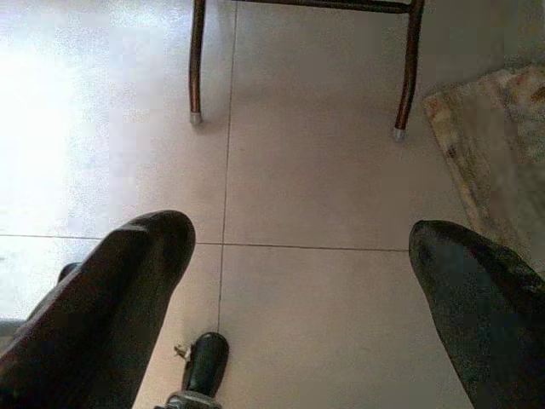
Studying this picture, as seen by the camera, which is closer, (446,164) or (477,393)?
(477,393)

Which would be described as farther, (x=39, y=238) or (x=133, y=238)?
(x=39, y=238)

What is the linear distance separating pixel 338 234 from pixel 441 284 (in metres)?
0.557

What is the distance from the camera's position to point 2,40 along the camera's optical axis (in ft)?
2.297

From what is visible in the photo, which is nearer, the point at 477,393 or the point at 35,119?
the point at 477,393

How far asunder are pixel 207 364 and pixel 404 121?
55.2cm

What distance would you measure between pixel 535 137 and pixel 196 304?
710mm

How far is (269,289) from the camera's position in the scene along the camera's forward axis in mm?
616

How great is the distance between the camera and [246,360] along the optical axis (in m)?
0.597

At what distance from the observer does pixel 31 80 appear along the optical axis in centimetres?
68.3

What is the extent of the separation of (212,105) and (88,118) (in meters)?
0.243

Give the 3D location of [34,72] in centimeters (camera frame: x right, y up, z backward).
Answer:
(-47.8, 25.2, -68.6)

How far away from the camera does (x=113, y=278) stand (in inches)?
2.47

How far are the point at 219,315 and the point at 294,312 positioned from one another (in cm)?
13.4

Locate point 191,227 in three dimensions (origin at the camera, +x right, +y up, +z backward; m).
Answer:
(-0.024, -0.009, -0.101)

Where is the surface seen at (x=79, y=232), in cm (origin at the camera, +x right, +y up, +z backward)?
(-35.2, -6.3, -62.2)

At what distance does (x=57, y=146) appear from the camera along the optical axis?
0.653 meters

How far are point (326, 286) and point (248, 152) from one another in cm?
28.7

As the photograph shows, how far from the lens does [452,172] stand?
2.163ft

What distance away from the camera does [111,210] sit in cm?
63.1

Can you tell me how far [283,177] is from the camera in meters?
0.645
